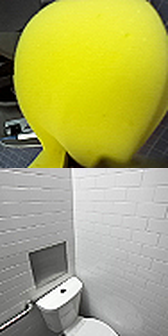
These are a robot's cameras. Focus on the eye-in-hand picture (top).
the point at (167, 131) distance to camera: 0.725 m
the point at (13, 13) depth value: 0.424 m
depth to the point at (158, 147): 0.743 m
distance the point at (24, 24) to the point at (167, 131): 0.700 m
